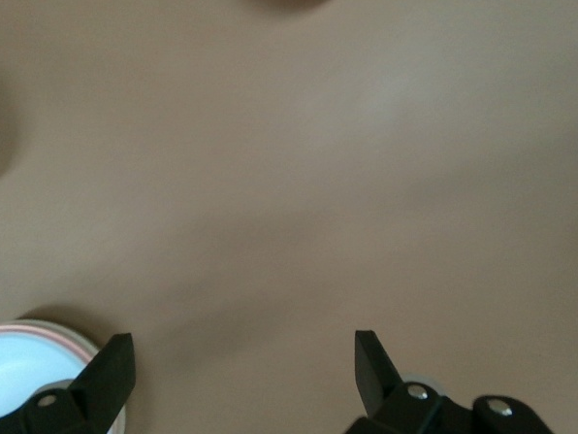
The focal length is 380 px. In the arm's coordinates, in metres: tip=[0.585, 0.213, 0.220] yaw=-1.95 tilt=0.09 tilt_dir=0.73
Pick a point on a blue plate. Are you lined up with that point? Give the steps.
Blue plate: at (3, 368)
Spot straight below the gripper: (275, 244)
Error right in the picture ≈ -0.275 m
Error up in the picture ≈ -0.120 m
Picture right, in the arm's axes = (cos(yaw), sin(yaw)) = (cos(-1.95), sin(-1.95)) = (-0.370, -0.929)
Picture up, in the arm's axes = (-sin(yaw), cos(yaw)) = (0.929, -0.370)
Move = error right × picture right + error up × picture up = -0.275 × (-0.370, -0.929) + (-0.120) × (0.929, -0.370) = (-0.010, 0.300) m
New position = tip + move = (0.585, 0.213) + (-0.010, 0.300) = (0.575, 0.513) m
Length of the move = √((-0.010)² + 0.300²) = 0.300 m
Lined up (within 0.02 m)? 0.300 ≥ 0.02, so no
